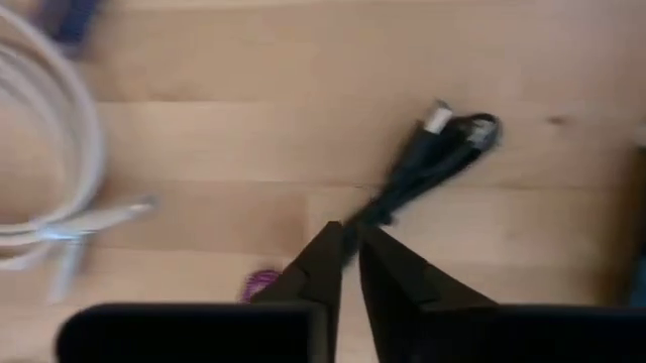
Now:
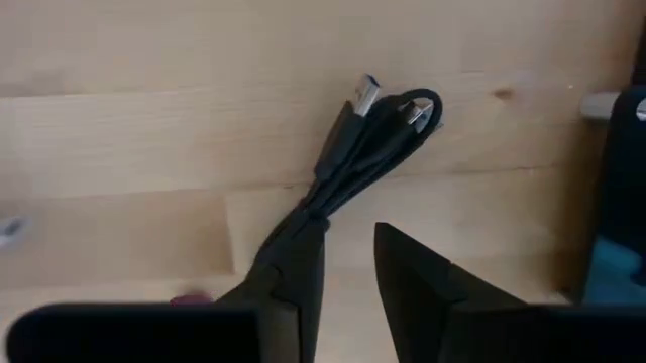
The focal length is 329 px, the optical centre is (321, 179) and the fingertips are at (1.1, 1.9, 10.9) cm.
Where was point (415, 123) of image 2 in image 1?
[474, 140]
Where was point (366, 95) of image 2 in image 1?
[435, 115]
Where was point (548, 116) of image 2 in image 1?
[600, 143]
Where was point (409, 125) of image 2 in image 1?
[468, 142]
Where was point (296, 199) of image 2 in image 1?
[367, 197]
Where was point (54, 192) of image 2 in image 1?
[178, 176]
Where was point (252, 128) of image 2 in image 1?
[338, 135]
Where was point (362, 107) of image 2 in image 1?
[431, 125]
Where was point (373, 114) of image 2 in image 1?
[441, 131]
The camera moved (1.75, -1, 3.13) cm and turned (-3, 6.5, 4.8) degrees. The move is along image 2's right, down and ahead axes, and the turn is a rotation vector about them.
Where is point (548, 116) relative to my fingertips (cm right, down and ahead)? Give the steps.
Match in image 1: (600, 143)
Lens distortion: small
Corrected for the turn = (600, 143) rotated by (3, -6.5, -4.8) degrees = (539, 109)
Disparity in x = 539 - 548 = -9 px, too small to triangulate
Depth by eye ≈ 14.8 cm
Right of the camera ≈ 10.4 cm
Down from the camera ≈ -2.9 cm
From the fingertips = (right, down, depth) - fingertips = (10.4, -2.9, 14.8) - (1.1, 1.9, 10.9) = (9.3, -4.8, 3.9) cm
Would the fingertips close on that exact spot? no
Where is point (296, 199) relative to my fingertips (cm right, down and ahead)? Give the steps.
Match in image 1: (367, 197)
Lens distortion: small
Corrected for the turn = (367, 197) rotated by (3, -6.5, -4.8) degrees = (330, 177)
Disparity in x = 330 - 296 = 34 px
Pixels from centre = 330 - 321 = 9 px
Depth = (focal length * move right - pixels from centre * move ahead) / disparity = (329 * 1.75 - 9 * 3.13) / 34 = (575.75 - 28.17) / 34 = 547.58 / 34 = 16.1 cm
Right of the camera = (x - centre x) * depth / focal length = (296 - 321) * 16.1 / 329 = -1.2 cm
Down from the camera = (y - centre y) * depth / focal length = (199 - 179) * 16.1 / 329 = 1.0 cm
From the fingertips = (right, down, depth) - fingertips = (-1.2, 1.0, 16.1) - (1.1, 1.9, 10.9) = (-2.3, -0.9, 5.2) cm
Would the fingertips close on that exact spot? no
